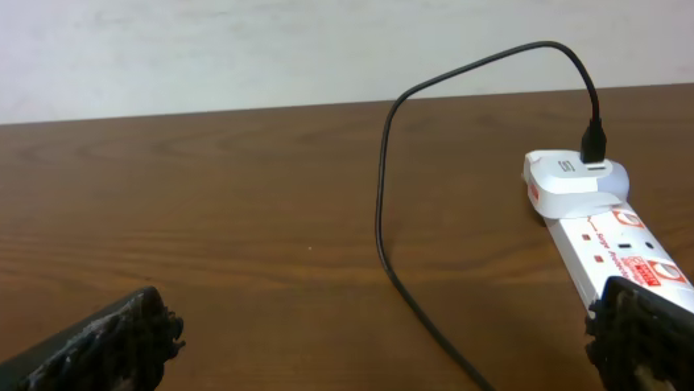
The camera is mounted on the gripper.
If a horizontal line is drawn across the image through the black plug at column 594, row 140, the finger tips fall below it.
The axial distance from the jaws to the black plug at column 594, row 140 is 0.233 m.
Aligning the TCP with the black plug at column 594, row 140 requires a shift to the right.
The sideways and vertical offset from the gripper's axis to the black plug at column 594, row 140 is 0.167 m right and 0.045 m down.
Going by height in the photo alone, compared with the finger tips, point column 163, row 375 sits lower.
